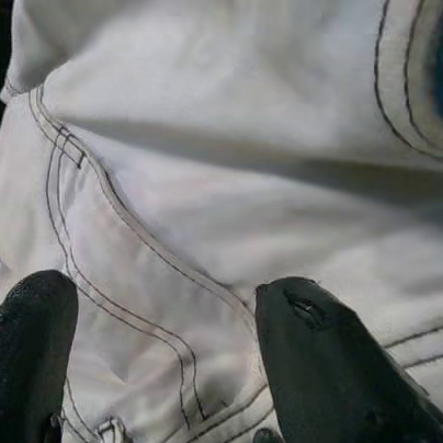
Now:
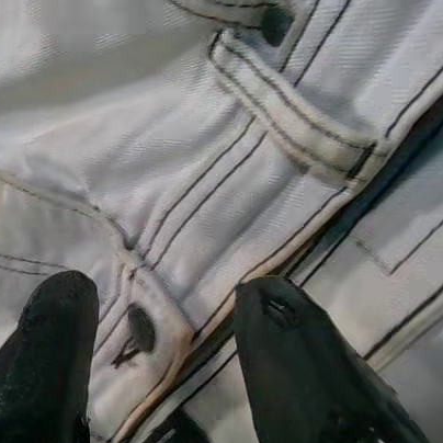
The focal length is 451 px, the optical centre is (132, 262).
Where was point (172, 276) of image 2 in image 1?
hidden
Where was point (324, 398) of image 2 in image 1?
on the gripper
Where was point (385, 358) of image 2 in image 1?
out of view
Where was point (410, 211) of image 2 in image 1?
out of view
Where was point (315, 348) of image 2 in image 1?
on the gripper
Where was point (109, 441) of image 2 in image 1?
out of view
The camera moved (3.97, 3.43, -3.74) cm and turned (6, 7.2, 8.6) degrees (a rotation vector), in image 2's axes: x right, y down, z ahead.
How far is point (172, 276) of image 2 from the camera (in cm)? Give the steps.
Same point in image 1: hidden, so can't triangulate
Depth by eye ~ 15.2 cm
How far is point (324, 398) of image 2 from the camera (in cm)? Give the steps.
Same point in image 1: it moves with the camera, so can't triangulate
Depth by eye ~ 6.5 cm
